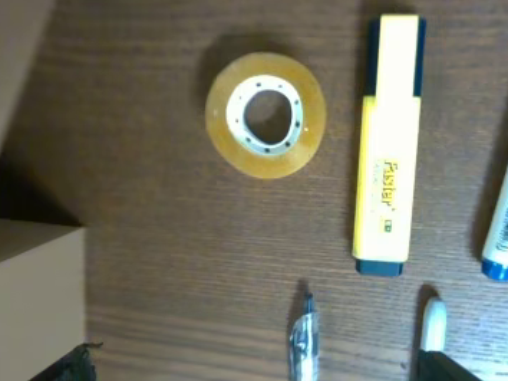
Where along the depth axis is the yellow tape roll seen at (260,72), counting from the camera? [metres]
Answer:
~0.208 metres
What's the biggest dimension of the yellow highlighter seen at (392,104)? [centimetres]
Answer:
~11.7 centimetres
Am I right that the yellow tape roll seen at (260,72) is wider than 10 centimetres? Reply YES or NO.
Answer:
NO
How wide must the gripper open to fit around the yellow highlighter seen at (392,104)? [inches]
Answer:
~1.0 inches
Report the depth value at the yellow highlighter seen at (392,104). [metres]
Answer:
~0.204 metres
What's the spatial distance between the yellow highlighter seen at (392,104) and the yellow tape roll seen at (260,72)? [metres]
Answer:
~0.060 metres
